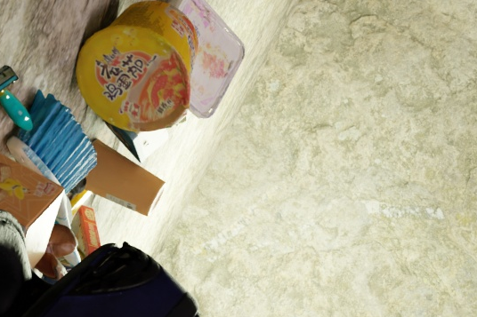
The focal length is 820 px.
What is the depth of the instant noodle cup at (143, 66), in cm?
97.2
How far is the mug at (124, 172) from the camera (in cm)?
120.5
